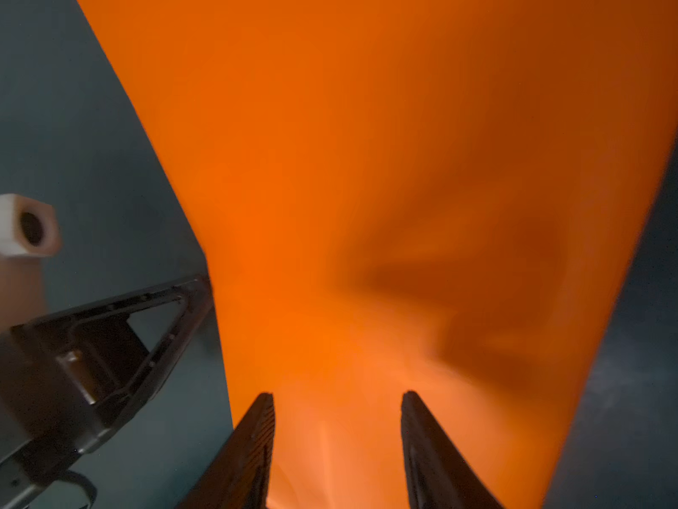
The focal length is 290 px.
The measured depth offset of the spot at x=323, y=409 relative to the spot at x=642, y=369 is 1.7 in.
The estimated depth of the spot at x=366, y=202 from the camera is 4.5 in.
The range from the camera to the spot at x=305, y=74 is 4.5 in.
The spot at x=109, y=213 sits 9.9 in from the camera.
